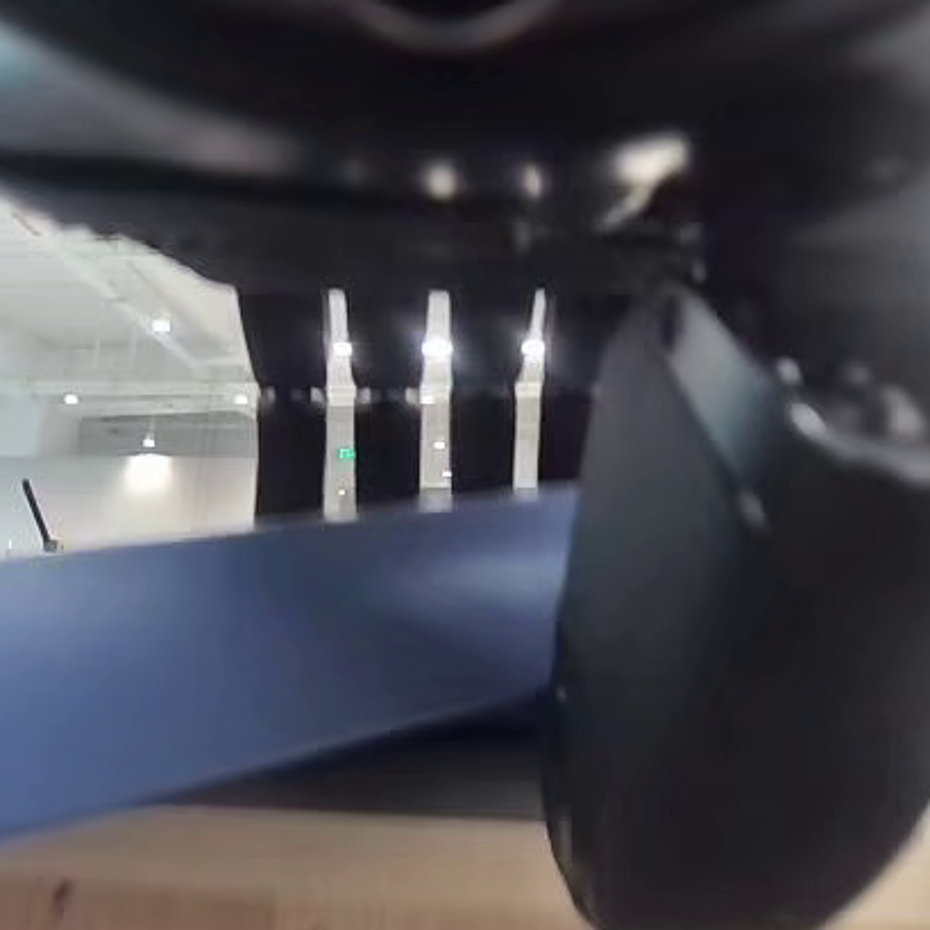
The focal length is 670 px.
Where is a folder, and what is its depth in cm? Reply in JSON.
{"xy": [121, 677], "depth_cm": 7.0}
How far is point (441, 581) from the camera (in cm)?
8.0
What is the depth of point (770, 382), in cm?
4.4
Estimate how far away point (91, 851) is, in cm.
8.7
